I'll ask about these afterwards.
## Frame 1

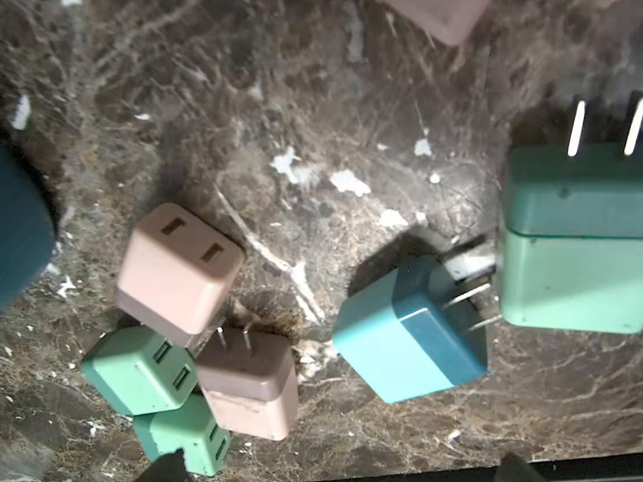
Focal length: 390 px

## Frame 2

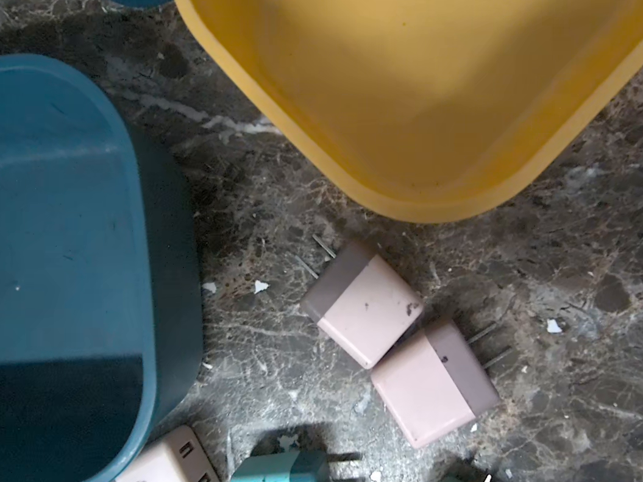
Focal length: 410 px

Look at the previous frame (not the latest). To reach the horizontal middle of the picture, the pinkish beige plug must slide right.
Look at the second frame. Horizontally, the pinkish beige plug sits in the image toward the right.
